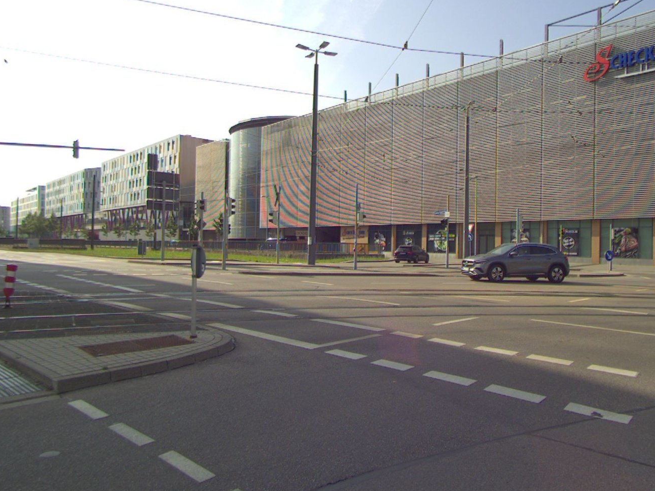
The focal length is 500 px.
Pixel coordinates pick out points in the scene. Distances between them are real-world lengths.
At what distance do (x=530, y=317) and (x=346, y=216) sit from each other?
68.5m

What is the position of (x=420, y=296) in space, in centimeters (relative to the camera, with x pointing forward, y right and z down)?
(1241, 229, 122)

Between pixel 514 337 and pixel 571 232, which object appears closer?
pixel 514 337

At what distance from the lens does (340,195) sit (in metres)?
79.0

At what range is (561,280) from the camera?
1925cm

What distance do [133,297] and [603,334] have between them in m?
9.42

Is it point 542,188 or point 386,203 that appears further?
point 386,203

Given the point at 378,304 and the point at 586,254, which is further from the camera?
the point at 586,254

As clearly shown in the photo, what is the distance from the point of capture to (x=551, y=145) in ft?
179

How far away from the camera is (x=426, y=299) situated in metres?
11.8

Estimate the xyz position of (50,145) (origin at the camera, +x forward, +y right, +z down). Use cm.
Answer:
(2274, -1298, -451)

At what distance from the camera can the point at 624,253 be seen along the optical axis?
49507 mm

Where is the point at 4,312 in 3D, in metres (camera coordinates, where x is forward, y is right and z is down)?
(8.88, -5.89, 1.18)

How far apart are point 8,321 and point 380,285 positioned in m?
10.6

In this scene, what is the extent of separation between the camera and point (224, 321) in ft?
26.4

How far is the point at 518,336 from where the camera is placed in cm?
748

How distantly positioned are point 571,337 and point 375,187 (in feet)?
219

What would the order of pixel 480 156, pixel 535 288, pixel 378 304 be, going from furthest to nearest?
1. pixel 480 156
2. pixel 535 288
3. pixel 378 304

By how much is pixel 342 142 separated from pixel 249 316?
7308cm

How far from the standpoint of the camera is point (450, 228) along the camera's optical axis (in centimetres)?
6421

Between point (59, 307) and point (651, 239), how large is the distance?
52.5 metres

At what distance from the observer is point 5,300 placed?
30.9 ft

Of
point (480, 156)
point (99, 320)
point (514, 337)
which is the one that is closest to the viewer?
point (514, 337)
